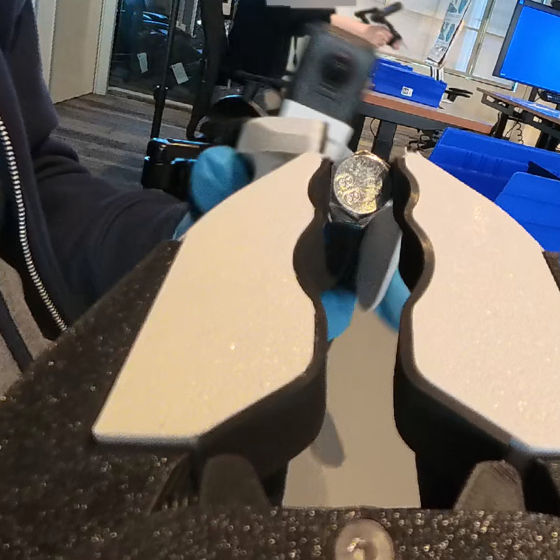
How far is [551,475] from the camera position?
6.2 cm

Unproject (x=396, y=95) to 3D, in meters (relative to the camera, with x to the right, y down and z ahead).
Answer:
(0.474, -0.747, 1.927)

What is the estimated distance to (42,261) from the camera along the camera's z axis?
0.31 m

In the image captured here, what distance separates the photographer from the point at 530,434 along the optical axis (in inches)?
2.57

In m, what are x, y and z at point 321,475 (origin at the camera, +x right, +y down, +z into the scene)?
(0.023, 0.086, 0.255)

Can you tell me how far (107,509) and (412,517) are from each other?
33 millimetres

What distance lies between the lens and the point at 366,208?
0.419 ft

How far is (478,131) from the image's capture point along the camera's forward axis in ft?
5.85

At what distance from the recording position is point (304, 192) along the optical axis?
10.9 cm

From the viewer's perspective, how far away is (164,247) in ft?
0.32

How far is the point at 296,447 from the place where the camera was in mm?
82

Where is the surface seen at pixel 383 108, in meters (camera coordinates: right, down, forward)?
(0.383, -0.627, 1.750)

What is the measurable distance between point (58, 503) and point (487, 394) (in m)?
0.05

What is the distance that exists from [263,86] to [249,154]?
1745mm

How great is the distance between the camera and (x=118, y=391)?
76 mm

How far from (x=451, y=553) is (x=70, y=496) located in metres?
0.04
